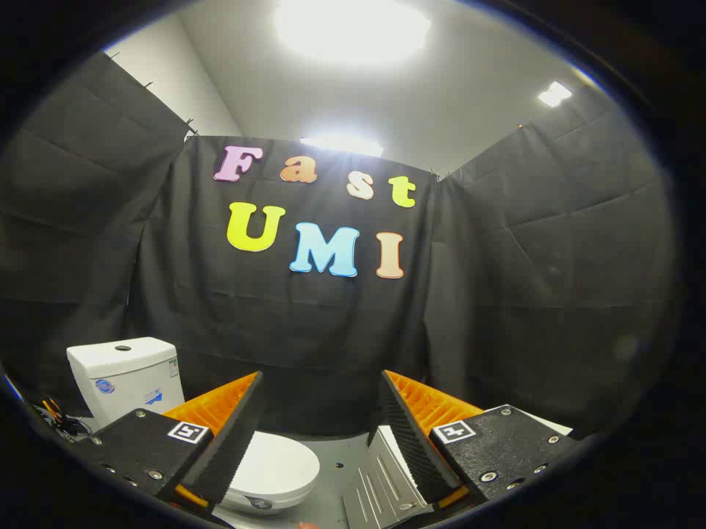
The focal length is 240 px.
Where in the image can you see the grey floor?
<337, 450>

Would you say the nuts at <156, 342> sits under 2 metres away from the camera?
not in the image

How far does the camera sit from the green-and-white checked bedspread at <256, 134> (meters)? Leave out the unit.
not visible

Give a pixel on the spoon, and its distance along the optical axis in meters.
not visible

